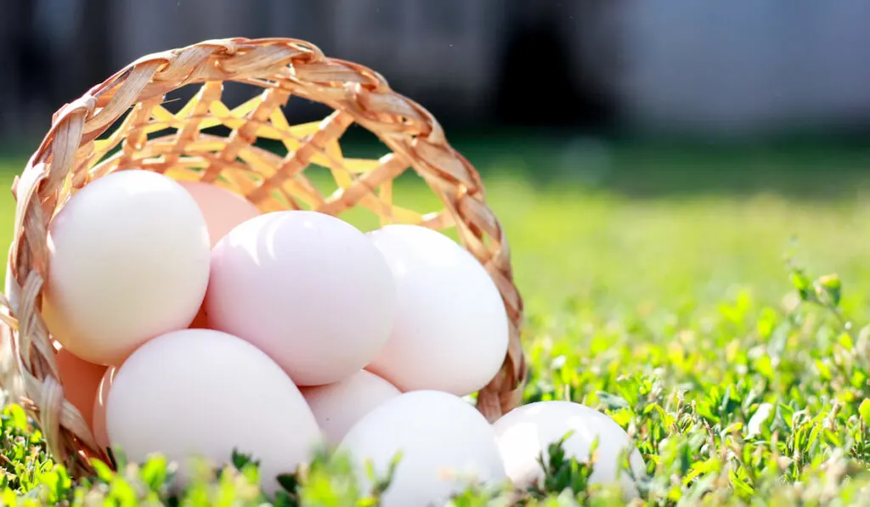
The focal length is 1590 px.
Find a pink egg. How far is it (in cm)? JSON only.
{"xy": [302, 293], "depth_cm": 43.1}
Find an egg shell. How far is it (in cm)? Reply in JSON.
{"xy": [209, 404], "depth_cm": 40.0}
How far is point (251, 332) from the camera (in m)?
0.433
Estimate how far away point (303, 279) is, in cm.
43.2
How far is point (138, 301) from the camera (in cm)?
41.7
